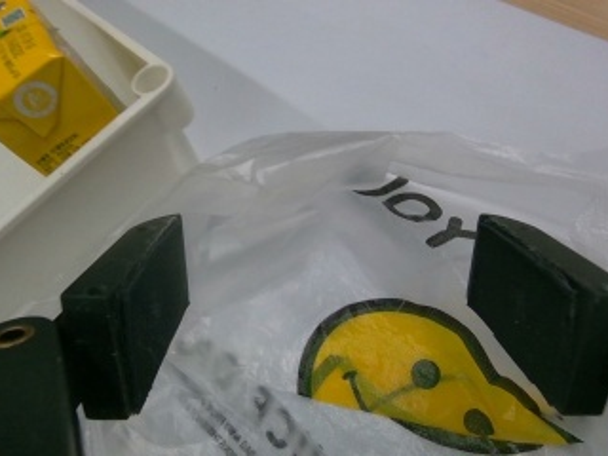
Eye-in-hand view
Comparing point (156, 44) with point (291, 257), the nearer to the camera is point (291, 257).
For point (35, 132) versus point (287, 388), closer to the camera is point (35, 132).
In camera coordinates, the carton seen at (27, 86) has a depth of 6 inches.
